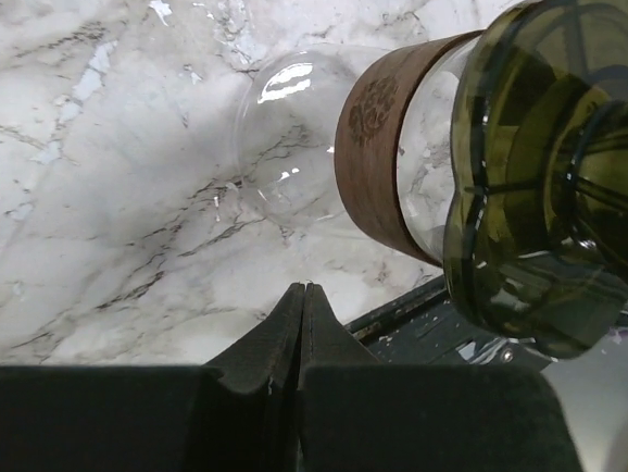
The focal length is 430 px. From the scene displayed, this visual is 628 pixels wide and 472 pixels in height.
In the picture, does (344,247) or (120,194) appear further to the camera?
(344,247)

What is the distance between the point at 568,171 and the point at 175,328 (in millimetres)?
177

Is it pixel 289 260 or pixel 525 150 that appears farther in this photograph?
pixel 289 260

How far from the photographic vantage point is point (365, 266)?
25.1 cm

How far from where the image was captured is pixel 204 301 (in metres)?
0.207

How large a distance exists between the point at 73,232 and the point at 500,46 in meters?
0.166

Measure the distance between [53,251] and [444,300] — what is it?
233 millimetres

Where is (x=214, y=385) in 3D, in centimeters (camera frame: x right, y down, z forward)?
(-0.9, 1.4, 4.0)

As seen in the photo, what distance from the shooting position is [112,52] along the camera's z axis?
0.166 meters

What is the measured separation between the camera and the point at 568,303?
3.85 inches

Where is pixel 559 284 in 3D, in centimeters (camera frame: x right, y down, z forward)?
(5.6, 1.1, 9.4)

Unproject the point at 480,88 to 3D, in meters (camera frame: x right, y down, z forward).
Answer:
(0.031, -0.028, 0.079)

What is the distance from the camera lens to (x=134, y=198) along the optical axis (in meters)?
0.182

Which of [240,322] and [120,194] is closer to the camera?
[120,194]

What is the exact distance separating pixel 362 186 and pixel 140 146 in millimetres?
104

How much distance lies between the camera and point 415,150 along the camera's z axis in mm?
101

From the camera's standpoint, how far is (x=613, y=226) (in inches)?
2.97

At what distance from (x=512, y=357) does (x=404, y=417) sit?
0.359m

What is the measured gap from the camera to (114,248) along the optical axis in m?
0.183

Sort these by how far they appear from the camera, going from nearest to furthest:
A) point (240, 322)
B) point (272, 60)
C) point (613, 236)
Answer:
1. point (613, 236)
2. point (272, 60)
3. point (240, 322)

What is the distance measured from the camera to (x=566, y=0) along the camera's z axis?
8.2 cm

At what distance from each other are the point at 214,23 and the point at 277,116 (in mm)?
47

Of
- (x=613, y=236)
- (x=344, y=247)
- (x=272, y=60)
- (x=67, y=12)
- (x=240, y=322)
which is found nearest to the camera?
(x=613, y=236)
